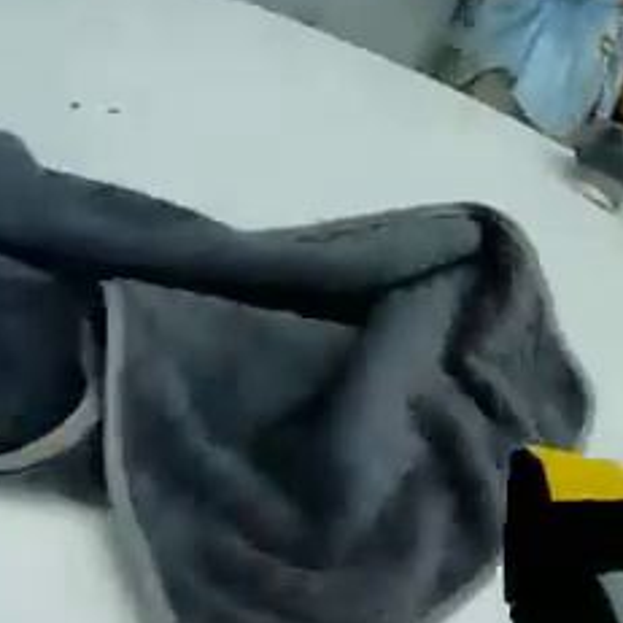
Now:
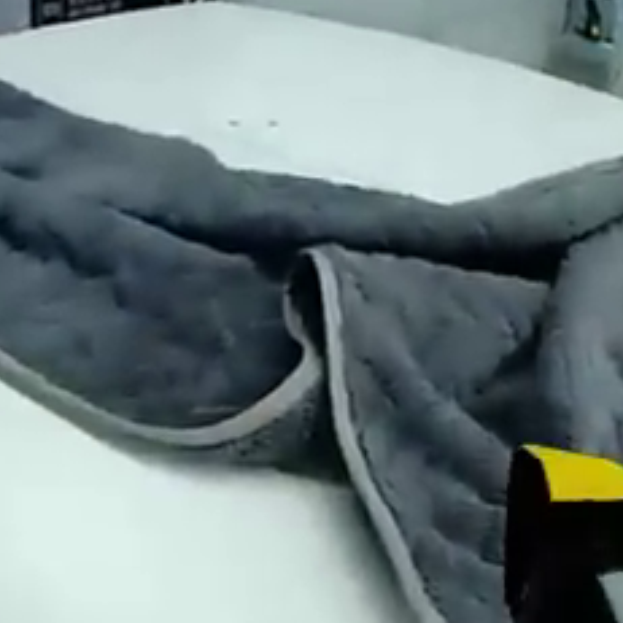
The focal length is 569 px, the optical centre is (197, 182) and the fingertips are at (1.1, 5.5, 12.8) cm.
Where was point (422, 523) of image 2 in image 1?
[182, 568]
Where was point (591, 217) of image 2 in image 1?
[415, 262]
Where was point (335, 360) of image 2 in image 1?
[112, 404]
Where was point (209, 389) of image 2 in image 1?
[3, 413]
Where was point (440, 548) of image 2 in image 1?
[195, 592]
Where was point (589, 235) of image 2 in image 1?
[408, 282]
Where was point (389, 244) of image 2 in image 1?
[191, 277]
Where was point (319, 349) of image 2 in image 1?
[99, 390]
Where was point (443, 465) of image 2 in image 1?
[213, 512]
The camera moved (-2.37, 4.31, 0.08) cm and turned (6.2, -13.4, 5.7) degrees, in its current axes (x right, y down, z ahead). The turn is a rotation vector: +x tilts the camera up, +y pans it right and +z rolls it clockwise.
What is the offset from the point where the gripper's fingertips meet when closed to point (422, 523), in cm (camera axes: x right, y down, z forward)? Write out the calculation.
Same point in image 1: (182, 568)
Lens distortion: too large to triangulate
Depth by eye ≈ 14.7 cm
Right of the camera ≈ 7.2 cm
Down from the camera ≈ 10.9 cm
Offset = (right, down, depth) - fingertips = (7.2, 10.9, 14.7) - (1.1, 5.5, 12.8) = (6.1, 5.4, 1.9) cm
Between the fingers? no
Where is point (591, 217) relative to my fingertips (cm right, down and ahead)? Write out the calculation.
Same point in image 1: (415, 262)
Lens distortion: significant, but it mostly cancels in the depth
With the camera's turn undone = (415, 262) rotated by (-6.2, 13.4, -5.7) degrees = (605, 308)
Disparity in y = 308 - 217 = 91 px
Pixels from centre = 308 - 182 = 126 px
Depth = (focal length × move down - pixels from centre × move ahead) / disparity = (569 × 4.31 - 126 × 0.08) / 91 = (2452.39 - 10.08) / 91 = 2442.31 / 91 = 26.8 cm
Right of the camera ≈ 22.5 cm
Down from the camera ≈ 2.0 cm
Offset = (right, down, depth) - fingertips = (22.5, 2.0, 26.8) - (1.1, 5.5, 12.8) = (21.4, -3.5, 14.0) cm
Between the fingers? no
